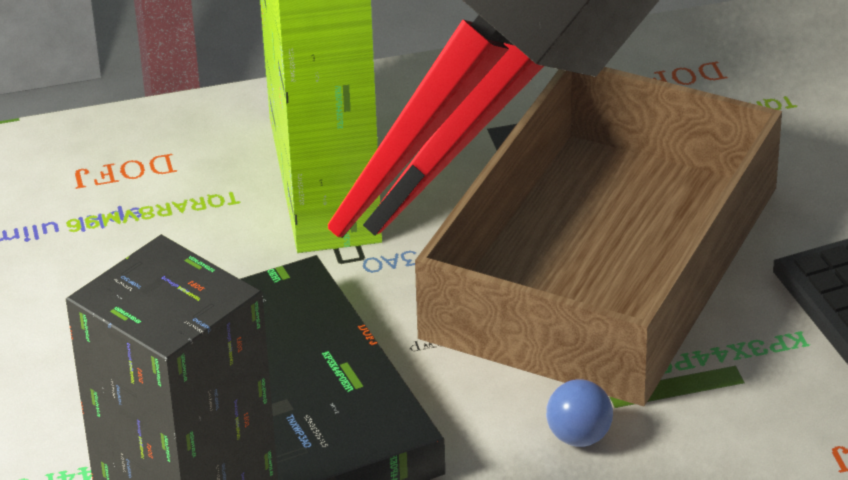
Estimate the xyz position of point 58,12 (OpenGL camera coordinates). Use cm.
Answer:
(-46.1, 28.7, -323.6)

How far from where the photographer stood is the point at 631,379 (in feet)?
5.09

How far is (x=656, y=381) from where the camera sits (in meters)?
1.57

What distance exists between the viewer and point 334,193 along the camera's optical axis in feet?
5.43

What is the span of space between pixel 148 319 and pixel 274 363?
27.1cm

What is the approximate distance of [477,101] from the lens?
3.634 ft

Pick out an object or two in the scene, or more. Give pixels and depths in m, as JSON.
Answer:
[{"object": "ball", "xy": [579, 413], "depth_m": 1.508}]

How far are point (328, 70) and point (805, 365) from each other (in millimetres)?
347

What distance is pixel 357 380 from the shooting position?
153.9 cm

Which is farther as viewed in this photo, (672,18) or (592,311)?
(672,18)

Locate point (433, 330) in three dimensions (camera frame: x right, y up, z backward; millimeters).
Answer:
(6, -57, -1602)

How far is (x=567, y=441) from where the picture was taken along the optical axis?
151.9cm

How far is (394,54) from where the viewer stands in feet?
10.97

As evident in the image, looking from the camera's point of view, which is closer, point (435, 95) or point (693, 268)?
point (435, 95)

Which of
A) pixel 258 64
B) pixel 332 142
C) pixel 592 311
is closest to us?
pixel 592 311

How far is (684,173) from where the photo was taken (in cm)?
173.4

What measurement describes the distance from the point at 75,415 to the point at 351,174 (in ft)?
0.78

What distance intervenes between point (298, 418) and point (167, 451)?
211 millimetres
